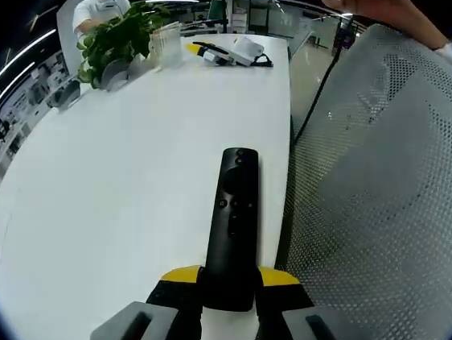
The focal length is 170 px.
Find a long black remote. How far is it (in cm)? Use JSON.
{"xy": [228, 275], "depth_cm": 10.6}
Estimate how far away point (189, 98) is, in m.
0.270
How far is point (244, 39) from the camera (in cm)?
30.8
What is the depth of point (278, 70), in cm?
36.6
